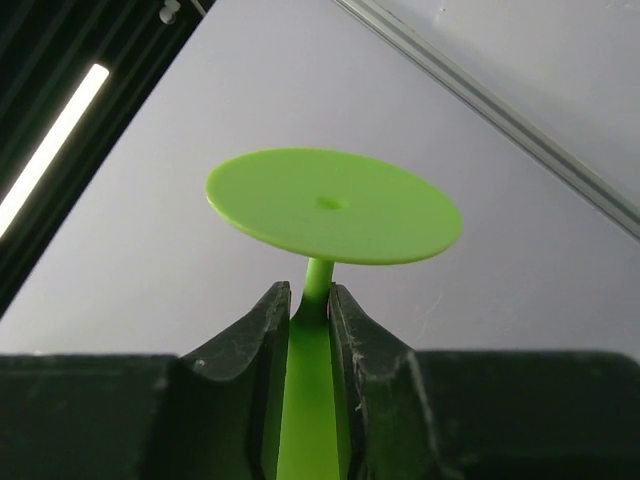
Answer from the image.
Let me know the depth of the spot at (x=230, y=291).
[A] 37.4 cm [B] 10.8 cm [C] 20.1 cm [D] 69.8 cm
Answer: D
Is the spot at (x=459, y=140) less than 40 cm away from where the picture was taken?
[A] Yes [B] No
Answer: B
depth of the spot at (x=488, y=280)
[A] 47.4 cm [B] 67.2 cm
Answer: B
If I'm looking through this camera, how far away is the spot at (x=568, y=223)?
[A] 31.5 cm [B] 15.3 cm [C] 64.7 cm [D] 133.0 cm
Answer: C
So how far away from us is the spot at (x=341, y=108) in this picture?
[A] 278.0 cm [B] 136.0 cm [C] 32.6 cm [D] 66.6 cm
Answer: D
